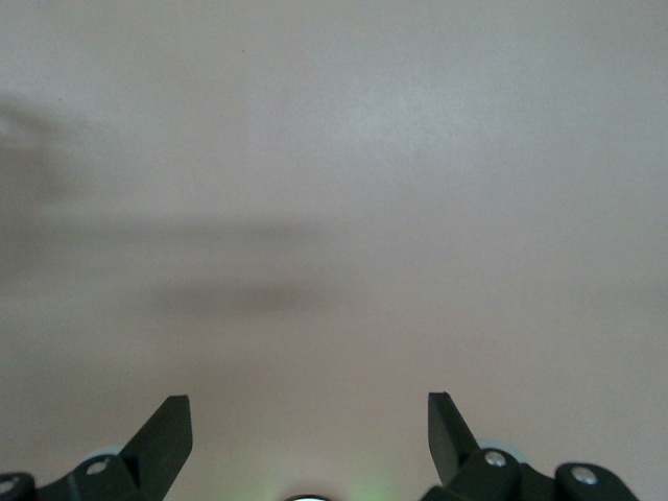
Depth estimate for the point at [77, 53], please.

50.7 cm

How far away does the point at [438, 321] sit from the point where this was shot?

58.5 cm

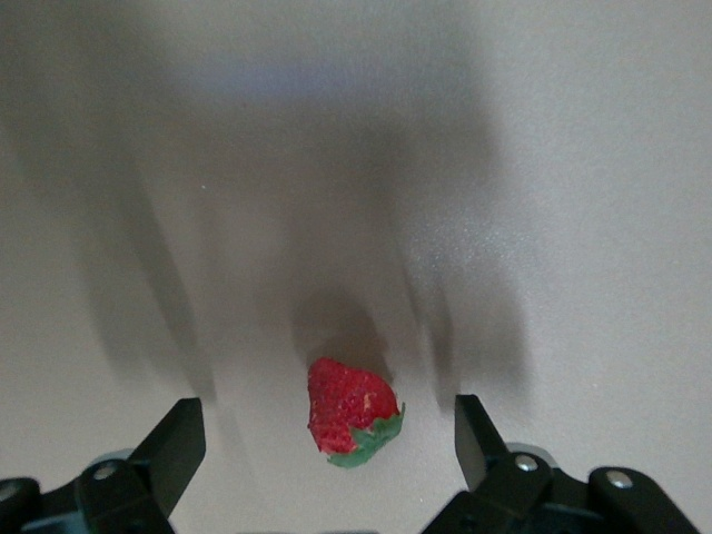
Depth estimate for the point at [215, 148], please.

14.0 cm

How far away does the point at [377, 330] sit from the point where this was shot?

14.9 cm

